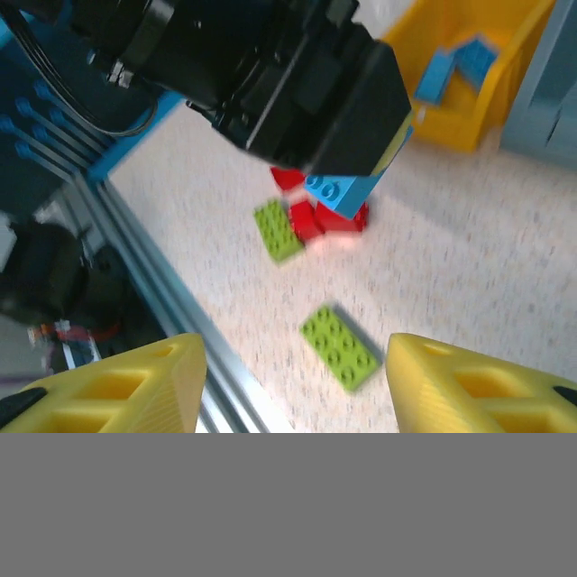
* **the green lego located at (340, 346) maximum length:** 65 mm
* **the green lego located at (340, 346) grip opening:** 33 mm
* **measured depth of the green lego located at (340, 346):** 273 mm
